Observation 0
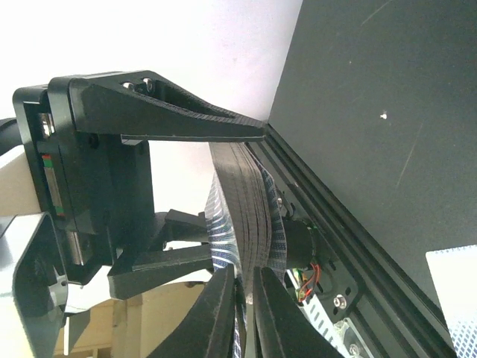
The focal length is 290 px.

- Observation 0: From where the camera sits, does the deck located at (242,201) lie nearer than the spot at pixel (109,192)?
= Yes
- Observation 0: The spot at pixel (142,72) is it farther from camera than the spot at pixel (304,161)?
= No
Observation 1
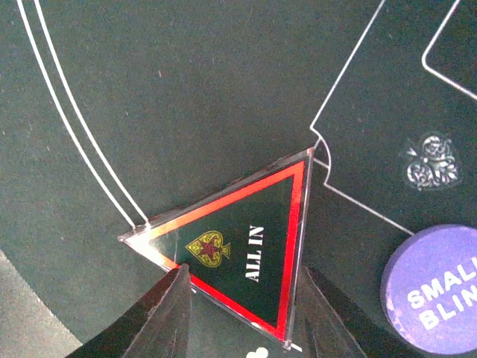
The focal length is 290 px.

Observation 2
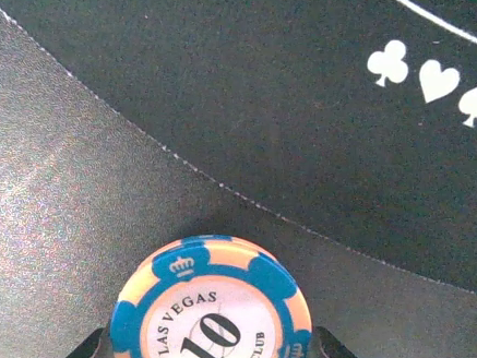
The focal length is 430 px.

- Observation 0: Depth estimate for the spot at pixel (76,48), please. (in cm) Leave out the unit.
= 46.2
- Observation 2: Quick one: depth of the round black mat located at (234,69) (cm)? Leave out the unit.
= 9.1
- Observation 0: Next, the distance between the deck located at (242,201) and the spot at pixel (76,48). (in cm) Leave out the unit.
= 48.7
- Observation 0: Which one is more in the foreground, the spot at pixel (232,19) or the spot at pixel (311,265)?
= spot at pixel (311,265)
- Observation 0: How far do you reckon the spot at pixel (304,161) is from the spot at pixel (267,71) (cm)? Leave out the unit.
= 23.7
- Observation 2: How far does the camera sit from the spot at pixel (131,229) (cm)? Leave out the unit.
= 9.7
